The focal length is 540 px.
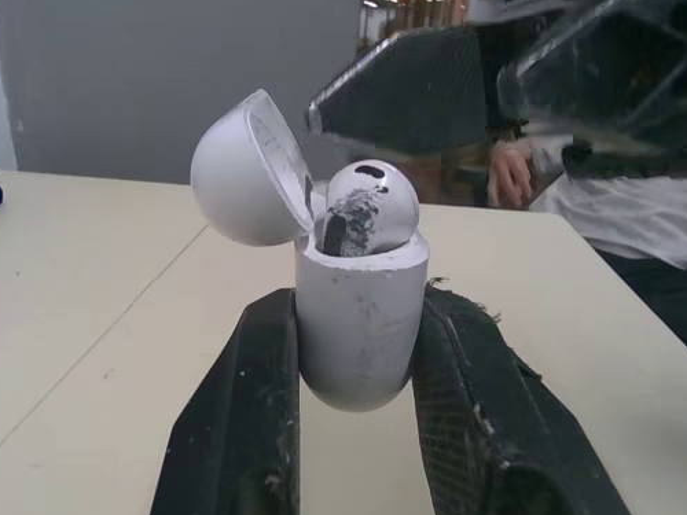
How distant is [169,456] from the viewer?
0.061 metres

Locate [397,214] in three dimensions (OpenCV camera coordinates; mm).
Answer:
(8, -6, 77)

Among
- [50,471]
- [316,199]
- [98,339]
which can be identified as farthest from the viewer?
[98,339]

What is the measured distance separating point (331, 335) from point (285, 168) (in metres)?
0.025

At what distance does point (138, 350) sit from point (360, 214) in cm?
26.3

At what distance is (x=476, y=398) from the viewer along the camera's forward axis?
65 millimetres

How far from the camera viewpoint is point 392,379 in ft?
0.273

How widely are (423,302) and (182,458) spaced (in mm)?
42

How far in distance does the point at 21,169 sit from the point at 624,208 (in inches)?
38.33

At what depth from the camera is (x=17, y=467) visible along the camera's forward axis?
0.700 feet

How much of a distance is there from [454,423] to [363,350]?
0.055 feet

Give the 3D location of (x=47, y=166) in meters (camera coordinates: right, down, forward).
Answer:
(-0.427, -0.131, 0.754)

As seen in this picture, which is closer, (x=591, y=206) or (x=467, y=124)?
(x=467, y=124)

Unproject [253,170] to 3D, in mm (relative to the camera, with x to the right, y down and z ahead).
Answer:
(-12, -11, 72)

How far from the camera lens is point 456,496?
6.8 centimetres

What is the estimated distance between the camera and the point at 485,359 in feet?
0.232

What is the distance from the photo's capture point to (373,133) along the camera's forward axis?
0.349 feet

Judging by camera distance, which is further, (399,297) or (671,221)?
(671,221)

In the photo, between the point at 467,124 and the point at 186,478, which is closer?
the point at 186,478

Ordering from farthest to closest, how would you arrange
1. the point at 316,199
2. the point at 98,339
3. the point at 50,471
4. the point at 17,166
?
the point at 17,166 → the point at 98,339 → the point at 50,471 → the point at 316,199

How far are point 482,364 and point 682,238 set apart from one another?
3.387 ft

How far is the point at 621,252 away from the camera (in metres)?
0.947

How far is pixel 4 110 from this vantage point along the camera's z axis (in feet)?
2.356
